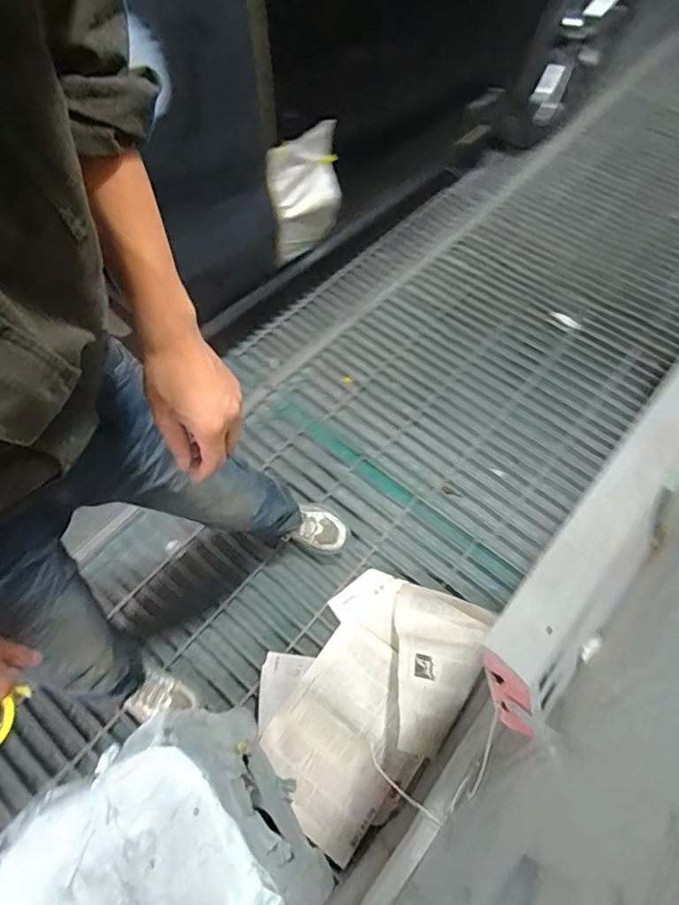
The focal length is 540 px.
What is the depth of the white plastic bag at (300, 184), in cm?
139.4
